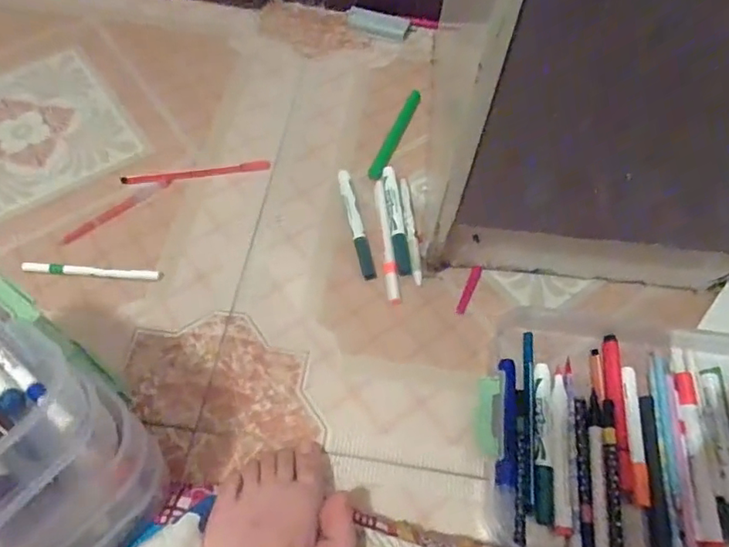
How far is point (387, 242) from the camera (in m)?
0.590
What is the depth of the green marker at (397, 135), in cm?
67.7
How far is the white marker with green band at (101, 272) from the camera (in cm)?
56.9
